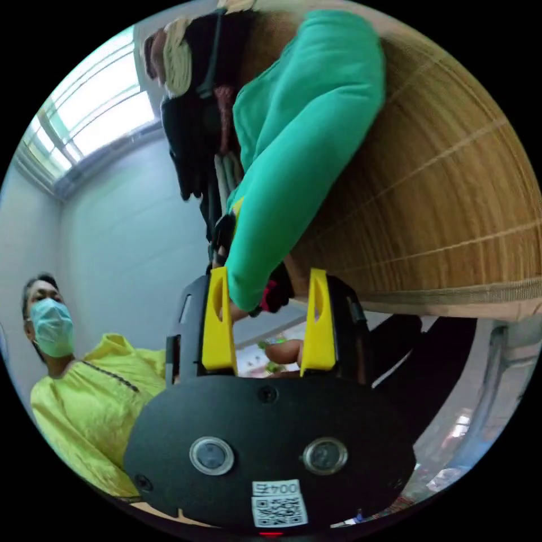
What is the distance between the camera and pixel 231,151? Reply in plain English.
47.1 centimetres or so.
